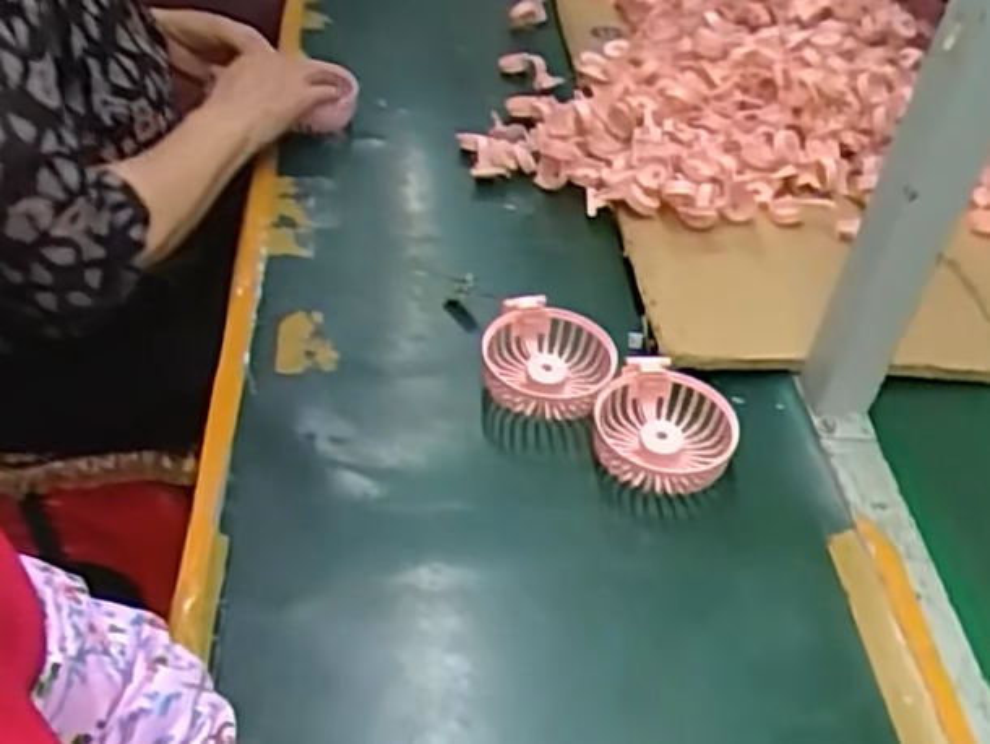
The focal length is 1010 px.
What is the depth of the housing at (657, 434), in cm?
66.2
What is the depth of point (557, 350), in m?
0.68
